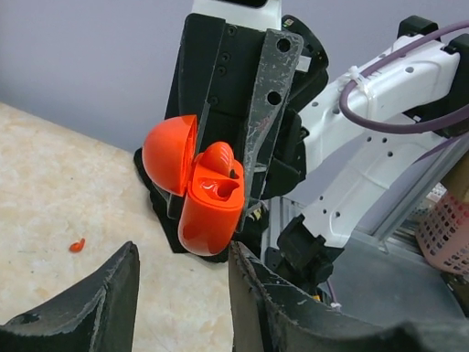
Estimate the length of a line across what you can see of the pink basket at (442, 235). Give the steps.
Physical size: about 17.1 cm
Edges: (442, 197), (442, 270)
Apparent size = 270 - 197 = 73 px
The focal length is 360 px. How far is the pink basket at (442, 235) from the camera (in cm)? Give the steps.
Distance from the camera = focal length * physical size / apparent size = 360 * 17.1 / 73 = 84.3 cm
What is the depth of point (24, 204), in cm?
60.2
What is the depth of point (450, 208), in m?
0.80
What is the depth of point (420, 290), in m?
0.75
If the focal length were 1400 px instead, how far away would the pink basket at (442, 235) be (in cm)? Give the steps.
Distance from the camera = focal length * physical size / apparent size = 1400 * 17.1 / 73 = 327.9 cm
